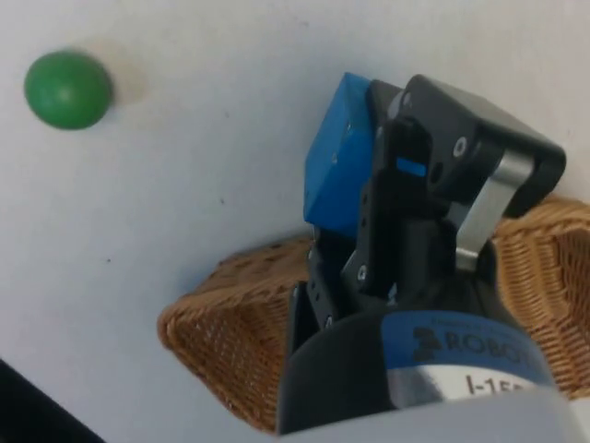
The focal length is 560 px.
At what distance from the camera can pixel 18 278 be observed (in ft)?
1.499

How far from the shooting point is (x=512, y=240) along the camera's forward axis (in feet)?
1.003

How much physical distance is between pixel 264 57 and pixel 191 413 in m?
0.399

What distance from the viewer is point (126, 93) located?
337 millimetres

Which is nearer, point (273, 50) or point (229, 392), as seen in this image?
point (273, 50)

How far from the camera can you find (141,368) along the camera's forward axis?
1.748 ft

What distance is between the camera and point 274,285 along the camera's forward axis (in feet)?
1.133

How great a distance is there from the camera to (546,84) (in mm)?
316

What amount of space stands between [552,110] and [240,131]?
18.4 centimetres

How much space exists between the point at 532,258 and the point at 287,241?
17.0cm

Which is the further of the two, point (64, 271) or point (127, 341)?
point (127, 341)

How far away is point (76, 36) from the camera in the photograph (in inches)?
12.38

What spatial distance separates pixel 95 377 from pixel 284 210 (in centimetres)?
29.0

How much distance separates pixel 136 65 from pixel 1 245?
202 mm

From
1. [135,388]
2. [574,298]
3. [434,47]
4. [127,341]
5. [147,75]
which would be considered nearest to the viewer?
[434,47]

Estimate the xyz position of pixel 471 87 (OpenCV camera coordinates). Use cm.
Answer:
(9.9, -8.1, 31.9)

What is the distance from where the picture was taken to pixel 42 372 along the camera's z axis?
1.797 ft

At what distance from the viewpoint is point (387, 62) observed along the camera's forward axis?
31.2cm

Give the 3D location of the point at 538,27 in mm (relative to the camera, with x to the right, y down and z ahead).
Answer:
(126, -106, 295)

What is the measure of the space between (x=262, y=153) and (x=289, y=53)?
0.070 metres

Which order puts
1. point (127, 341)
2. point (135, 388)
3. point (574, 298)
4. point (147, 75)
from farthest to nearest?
point (135, 388) → point (127, 341) → point (574, 298) → point (147, 75)

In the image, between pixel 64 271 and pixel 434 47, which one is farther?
pixel 64 271

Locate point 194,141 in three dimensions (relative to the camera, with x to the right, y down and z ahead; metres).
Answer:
(-0.066, -0.057, 0.357)
